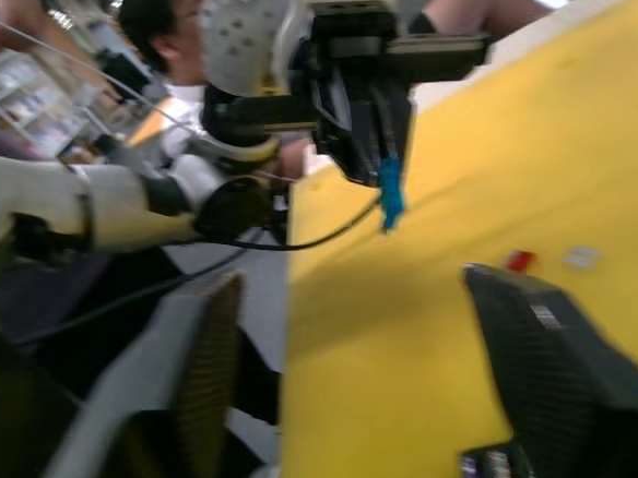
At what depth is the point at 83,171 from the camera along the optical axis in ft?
0.983

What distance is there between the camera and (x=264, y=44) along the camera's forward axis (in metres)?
0.272

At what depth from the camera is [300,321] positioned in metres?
0.421

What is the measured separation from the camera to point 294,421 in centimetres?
34.6

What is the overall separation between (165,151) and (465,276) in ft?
1.254

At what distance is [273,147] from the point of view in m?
0.351

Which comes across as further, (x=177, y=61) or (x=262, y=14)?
(x=177, y=61)

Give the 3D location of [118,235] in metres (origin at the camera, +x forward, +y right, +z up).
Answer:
(0.313, -0.149, 0.003)

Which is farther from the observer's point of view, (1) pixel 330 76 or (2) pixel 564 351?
(1) pixel 330 76

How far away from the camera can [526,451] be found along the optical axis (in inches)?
2.99

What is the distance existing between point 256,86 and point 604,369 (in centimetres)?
27.3

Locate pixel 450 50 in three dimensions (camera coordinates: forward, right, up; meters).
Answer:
(0.199, 0.061, 0.088)

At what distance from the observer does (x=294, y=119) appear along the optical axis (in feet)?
0.673

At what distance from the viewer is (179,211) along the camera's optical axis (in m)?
0.345

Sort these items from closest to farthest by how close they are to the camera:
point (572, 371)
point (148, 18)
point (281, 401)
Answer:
point (572, 371) → point (281, 401) → point (148, 18)

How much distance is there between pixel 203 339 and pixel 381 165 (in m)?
0.095

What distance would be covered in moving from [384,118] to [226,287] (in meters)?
0.107

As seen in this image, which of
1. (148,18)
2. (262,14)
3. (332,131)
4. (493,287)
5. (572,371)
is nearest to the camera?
(572,371)

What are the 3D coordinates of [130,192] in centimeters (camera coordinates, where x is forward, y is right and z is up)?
(31.6, -14.1, 3.4)

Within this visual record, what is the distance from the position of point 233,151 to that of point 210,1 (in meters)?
0.108

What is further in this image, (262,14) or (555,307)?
(262,14)

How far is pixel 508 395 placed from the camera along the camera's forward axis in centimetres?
8.3

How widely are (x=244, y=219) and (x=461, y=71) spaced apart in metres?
0.229
